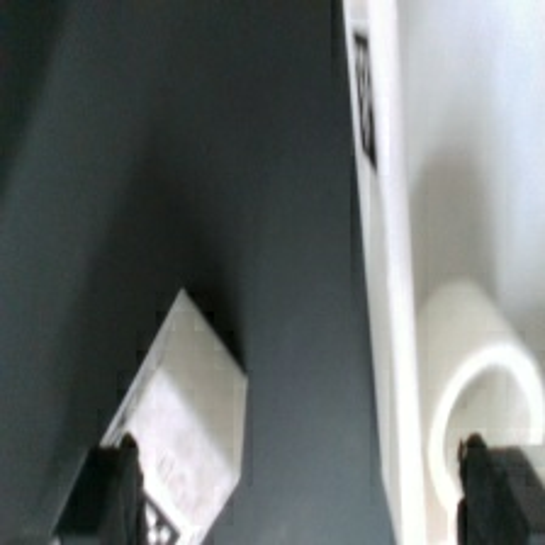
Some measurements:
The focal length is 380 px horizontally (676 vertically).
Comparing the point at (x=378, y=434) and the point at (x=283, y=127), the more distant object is the point at (x=378, y=434).
